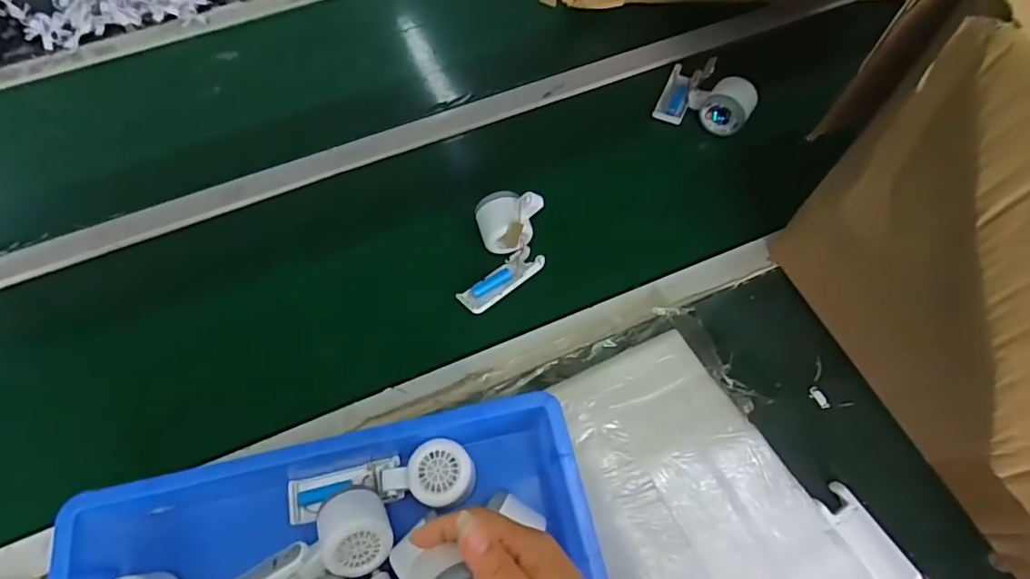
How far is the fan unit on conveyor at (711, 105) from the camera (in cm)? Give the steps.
Endpoints: (668, 78), (749, 117)
Real size ≈ 12.2 cm
Size in pixels = √((749 − 668)² + (117 − 78)²) = 90 px
Focal length ≈ 550 px
Distance = focal length × real size / size in pixels = 550 × 12.2 / 90 = 74.6 cm
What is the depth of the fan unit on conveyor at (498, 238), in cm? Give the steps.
Endpoints: (509, 190), (481, 313)
Real size ≈ 14.3 cm
Size in pixels = √((509 − 481)² + (313 − 190)²) = 126 px
Distance = focal length × real size / size in pixels = 550 × 14.3 / 126 = 62.4 cm
